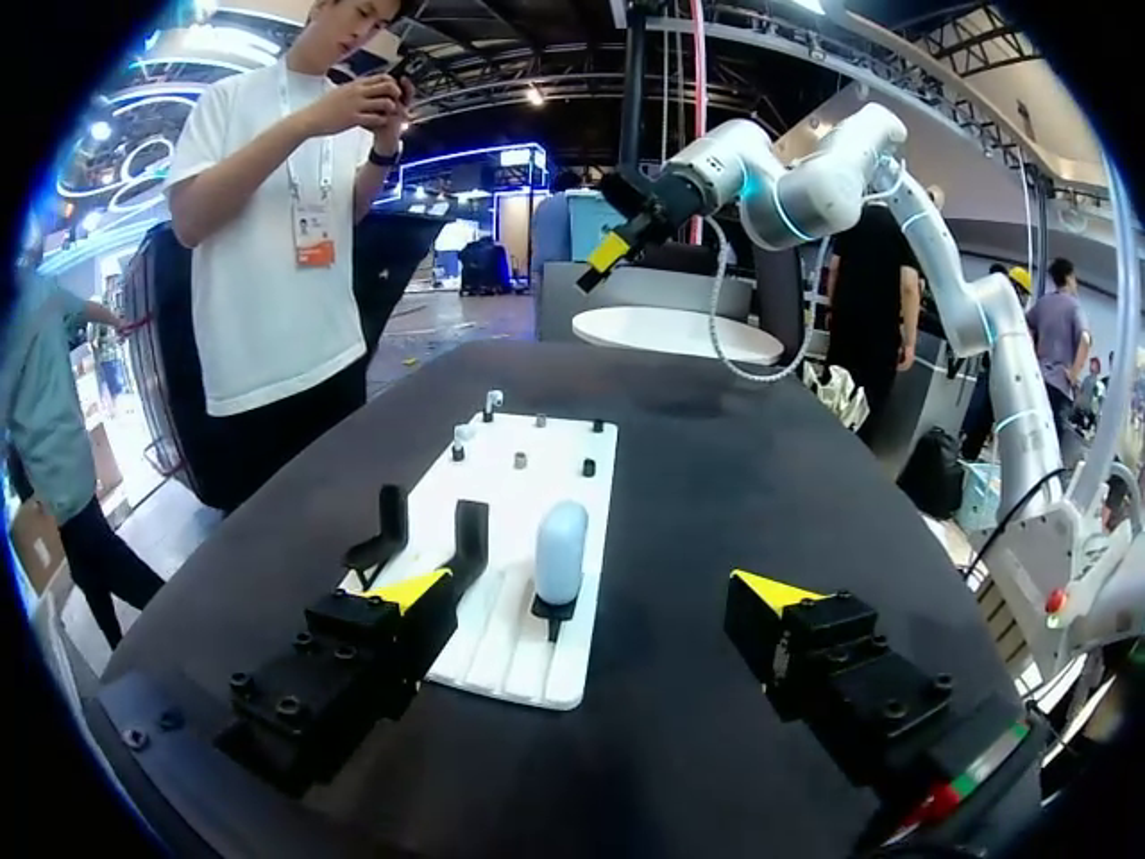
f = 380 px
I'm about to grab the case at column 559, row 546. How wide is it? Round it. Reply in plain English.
2 cm, roughly.

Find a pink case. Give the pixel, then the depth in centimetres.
I don't see any pink case in this image.

